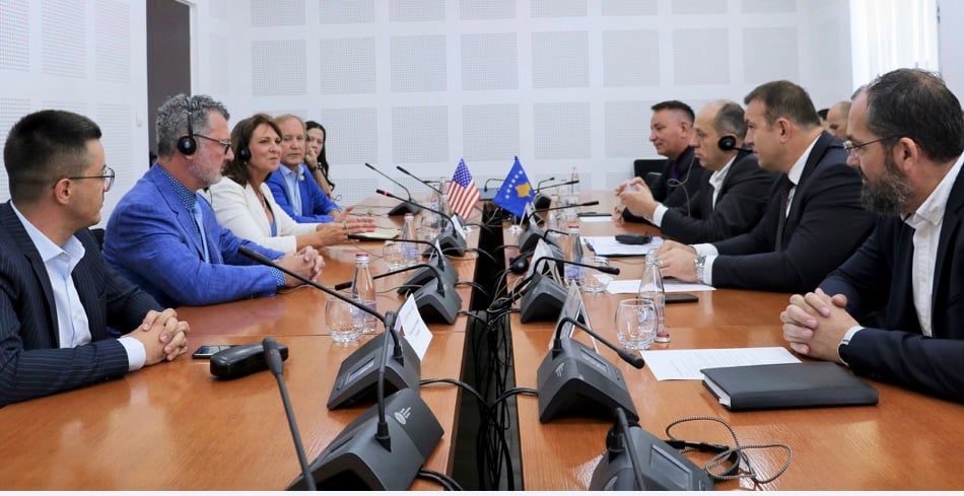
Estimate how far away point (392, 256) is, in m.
3.133
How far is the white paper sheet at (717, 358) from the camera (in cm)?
175.5
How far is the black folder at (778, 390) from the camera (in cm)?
148.8
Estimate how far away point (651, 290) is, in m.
2.023
